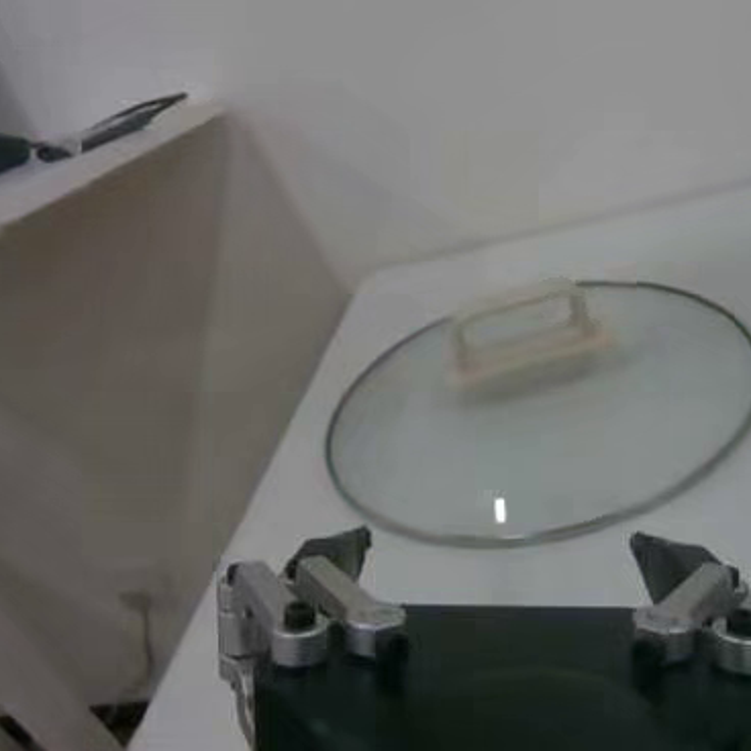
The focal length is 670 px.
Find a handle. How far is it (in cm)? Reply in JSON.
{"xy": [576, 337], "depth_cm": 41.9}
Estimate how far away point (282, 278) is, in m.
0.734
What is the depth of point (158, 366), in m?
0.802
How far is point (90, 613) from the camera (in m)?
1.051
